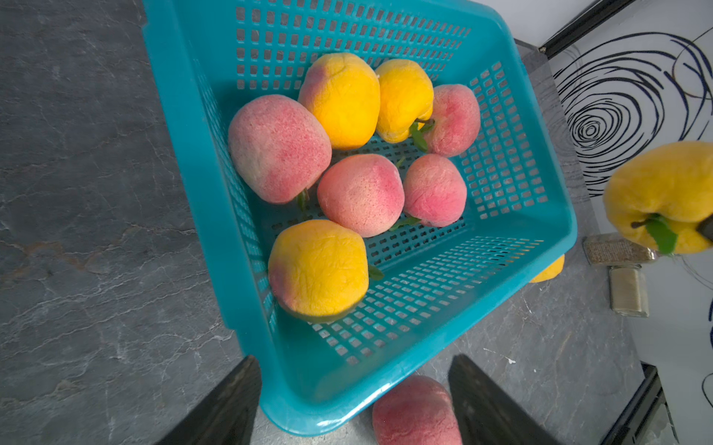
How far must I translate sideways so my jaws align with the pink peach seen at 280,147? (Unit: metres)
Just about 0.048 metres to the left.
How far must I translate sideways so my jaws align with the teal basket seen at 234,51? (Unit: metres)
Just about 0.091 metres to the left.
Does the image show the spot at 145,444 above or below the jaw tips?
The spot at 145,444 appears below the jaw tips in the image.
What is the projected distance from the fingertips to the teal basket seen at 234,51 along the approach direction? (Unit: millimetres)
Around 162 millimetres forward.
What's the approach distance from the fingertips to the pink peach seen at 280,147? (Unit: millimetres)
Something like 105 millimetres.
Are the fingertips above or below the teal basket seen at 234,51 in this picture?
In the picture, the fingertips are below the teal basket seen at 234,51.
